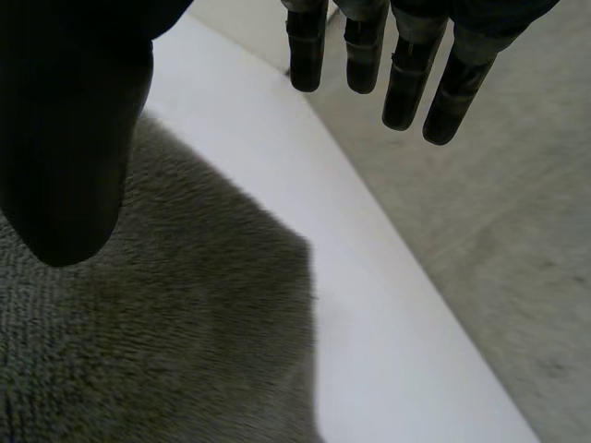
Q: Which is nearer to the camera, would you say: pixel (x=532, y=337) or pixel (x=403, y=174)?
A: pixel (x=532, y=337)
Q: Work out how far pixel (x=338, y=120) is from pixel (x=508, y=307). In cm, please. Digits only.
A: 47.6
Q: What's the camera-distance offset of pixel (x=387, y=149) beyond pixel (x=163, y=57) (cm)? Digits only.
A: 18.5
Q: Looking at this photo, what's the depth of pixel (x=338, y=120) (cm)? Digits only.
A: 77.8
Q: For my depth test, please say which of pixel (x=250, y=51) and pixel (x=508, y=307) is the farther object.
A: pixel (x=250, y=51)
